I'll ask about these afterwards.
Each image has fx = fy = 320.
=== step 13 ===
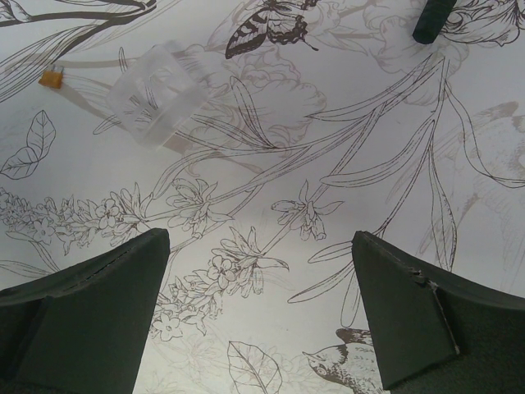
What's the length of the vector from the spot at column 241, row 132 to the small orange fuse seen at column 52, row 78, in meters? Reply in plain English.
Somewhere around 0.175 meters.
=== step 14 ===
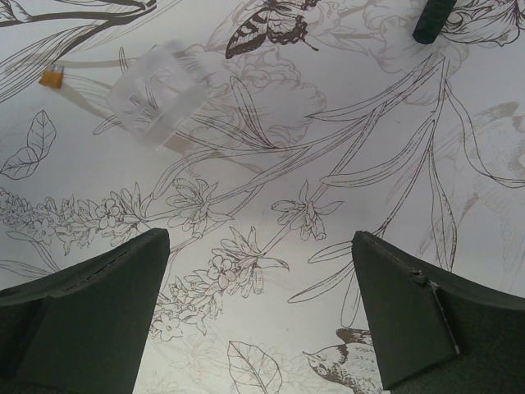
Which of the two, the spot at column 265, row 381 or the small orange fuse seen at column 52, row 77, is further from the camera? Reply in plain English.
I think the small orange fuse seen at column 52, row 77.
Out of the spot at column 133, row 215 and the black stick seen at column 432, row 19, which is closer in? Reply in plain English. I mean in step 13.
Should be the black stick seen at column 432, row 19.
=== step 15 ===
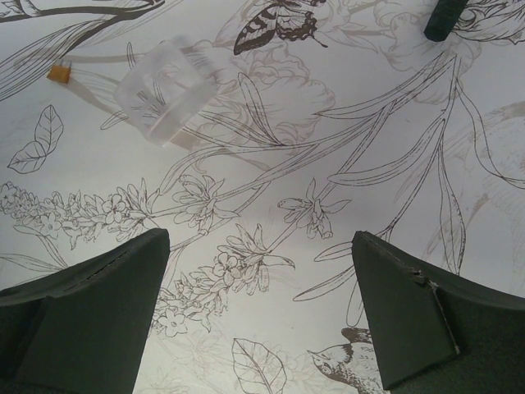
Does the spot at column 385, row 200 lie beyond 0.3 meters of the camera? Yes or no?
No.
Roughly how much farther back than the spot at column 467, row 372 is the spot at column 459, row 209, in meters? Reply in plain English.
The spot at column 459, row 209 is farther by 0.123 meters.
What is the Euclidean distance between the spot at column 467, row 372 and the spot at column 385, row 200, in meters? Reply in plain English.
It's about 0.142 meters.
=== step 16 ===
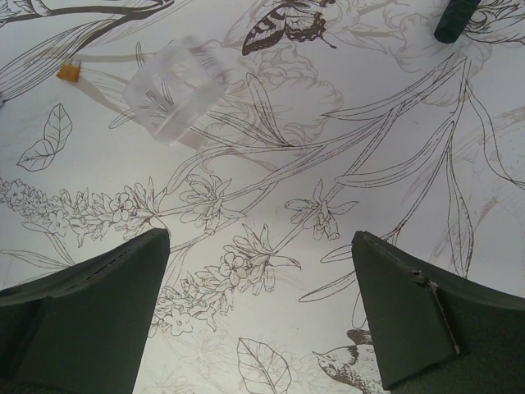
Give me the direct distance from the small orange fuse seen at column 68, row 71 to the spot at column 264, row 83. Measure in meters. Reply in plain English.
Around 0.172 meters.
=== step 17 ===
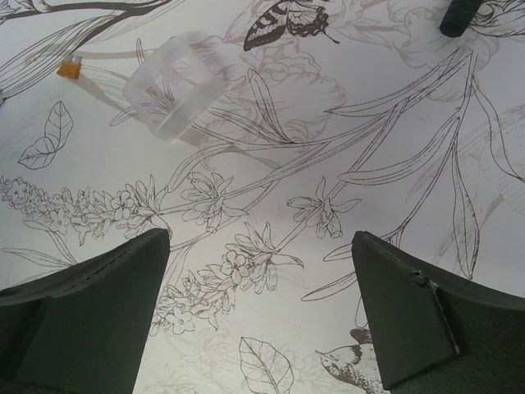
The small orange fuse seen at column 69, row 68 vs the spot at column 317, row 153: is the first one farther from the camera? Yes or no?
Yes.
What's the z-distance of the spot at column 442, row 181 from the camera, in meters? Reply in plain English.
Roughly 0.192 meters.
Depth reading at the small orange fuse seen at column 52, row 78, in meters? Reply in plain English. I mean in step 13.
0.267 meters or so.
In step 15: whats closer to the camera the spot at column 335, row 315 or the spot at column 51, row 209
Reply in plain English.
The spot at column 335, row 315 sits closer.
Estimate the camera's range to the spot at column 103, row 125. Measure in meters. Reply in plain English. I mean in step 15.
I'd say 0.255 meters.
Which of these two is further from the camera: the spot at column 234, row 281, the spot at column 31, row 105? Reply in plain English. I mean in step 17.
Looks like the spot at column 31, row 105.
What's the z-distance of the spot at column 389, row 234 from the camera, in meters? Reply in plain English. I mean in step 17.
Its depth is about 0.197 meters.
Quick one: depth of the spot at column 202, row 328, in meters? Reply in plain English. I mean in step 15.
Estimated at 0.223 meters.
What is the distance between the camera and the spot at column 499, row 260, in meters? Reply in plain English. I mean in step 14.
Roughly 0.186 meters.
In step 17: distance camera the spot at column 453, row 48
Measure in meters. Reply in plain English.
0.196 meters.
